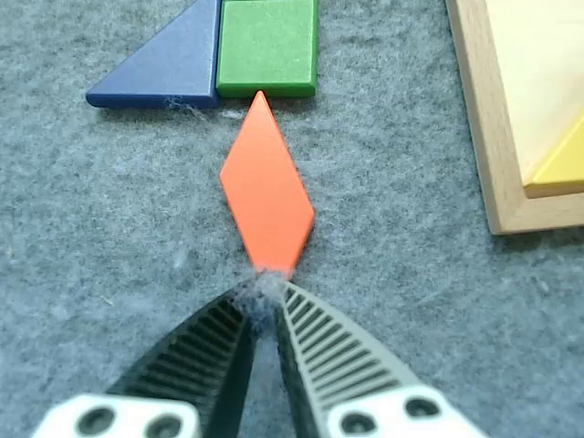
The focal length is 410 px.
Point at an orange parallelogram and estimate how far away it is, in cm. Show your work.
Position in the image: (266, 196)
Edge pixels: (240, 130), (295, 267)
Apparent span = sqrt((295 - 240)^2 + (267 - 130)^2) = 148 px
True span: about 4.9 cm
Depth = focal length * true span / apparent span = 410 * 4.9 / 148 = 13.6 cm
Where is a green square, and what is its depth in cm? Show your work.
Position in the image: (268, 45)
Edge pixels: (218, 49), (317, 49)
Apparent span = 317 - 218 = 99 px
True span: about 3.4 cm
Depth = focal length * true span / apparent span = 410 * 3.4 / 99 = 14.1 cm
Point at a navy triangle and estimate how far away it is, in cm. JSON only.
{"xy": [170, 68], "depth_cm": 14.4}
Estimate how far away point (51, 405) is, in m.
0.14
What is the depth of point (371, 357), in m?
0.09
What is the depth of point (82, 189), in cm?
14.7
